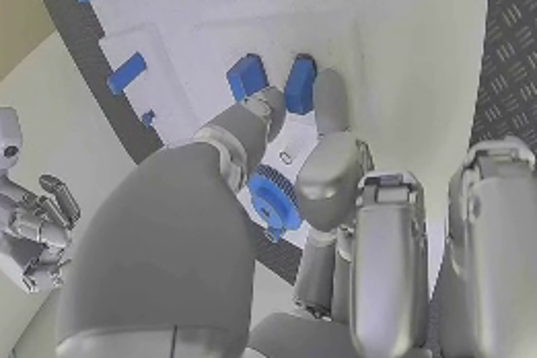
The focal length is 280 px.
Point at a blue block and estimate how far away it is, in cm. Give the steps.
Position in the image: (247, 77)
Edges: (229, 84), (264, 67)
Size in the image = √((264 - 229)² + (84 - 67)²) = 39 px
Physical size ≈ 2.0 cm
Distance = focal length · physical size / size in the image = 280 · 2.0 / 39 = 14.4 cm
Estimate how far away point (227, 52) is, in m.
0.162
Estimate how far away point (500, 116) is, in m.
0.094
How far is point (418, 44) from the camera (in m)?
0.094
